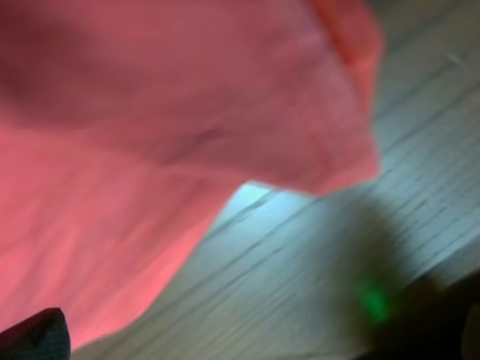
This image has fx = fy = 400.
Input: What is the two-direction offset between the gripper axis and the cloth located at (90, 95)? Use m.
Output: You'd move 0.063 m left and 0.043 m up.
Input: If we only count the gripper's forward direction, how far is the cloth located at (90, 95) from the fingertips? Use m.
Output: Around 0.074 m to go.
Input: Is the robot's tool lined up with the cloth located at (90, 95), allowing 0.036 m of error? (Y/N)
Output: N
